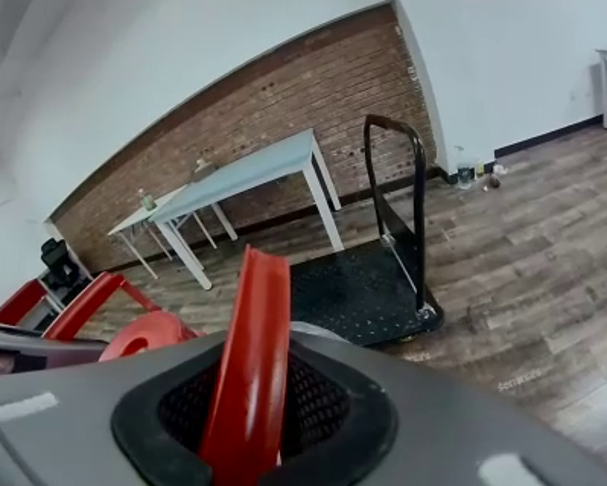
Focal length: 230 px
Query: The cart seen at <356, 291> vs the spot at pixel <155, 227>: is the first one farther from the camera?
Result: No
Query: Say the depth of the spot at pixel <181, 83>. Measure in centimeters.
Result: The depth is 142.5 centimeters.
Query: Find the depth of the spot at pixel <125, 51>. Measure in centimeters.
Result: Around 122.0 centimeters.
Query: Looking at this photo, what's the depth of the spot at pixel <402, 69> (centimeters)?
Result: About 141.4 centimeters.
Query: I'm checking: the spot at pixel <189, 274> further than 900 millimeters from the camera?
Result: Yes
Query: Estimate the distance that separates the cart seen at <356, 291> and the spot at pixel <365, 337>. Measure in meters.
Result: Best guess: 0.236 meters.
